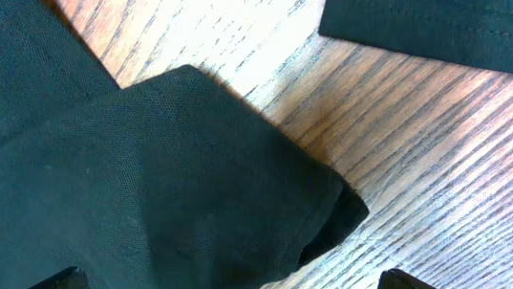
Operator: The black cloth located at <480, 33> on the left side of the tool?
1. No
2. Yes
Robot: 1
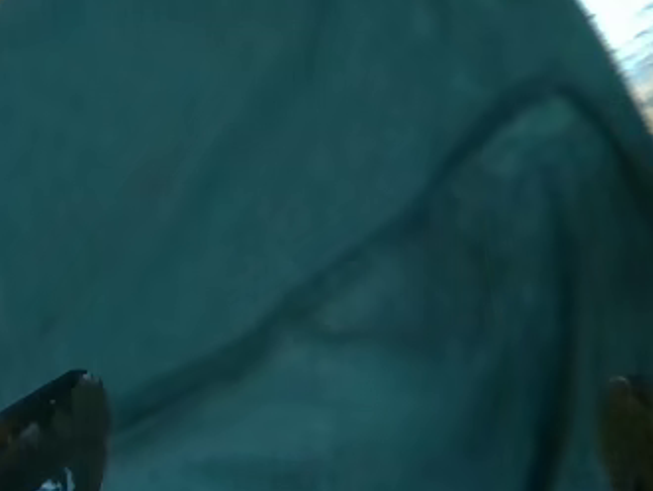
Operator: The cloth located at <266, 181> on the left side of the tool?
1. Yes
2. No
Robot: 1
